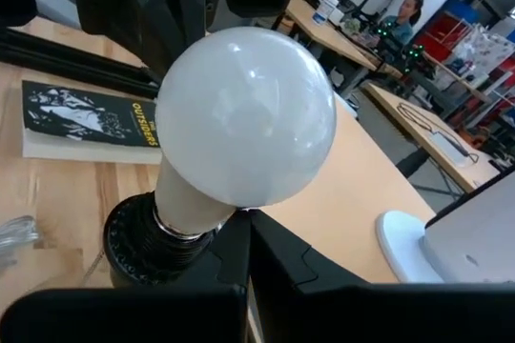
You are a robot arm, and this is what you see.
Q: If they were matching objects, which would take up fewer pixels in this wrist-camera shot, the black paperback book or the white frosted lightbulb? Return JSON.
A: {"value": "the black paperback book"}
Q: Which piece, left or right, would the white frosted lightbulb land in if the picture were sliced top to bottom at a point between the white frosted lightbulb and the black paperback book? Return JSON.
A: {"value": "right"}
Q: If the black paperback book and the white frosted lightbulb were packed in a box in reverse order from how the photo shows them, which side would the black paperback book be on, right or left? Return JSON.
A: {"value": "right"}
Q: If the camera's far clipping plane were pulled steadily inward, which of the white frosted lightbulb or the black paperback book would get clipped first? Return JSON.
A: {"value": "the black paperback book"}
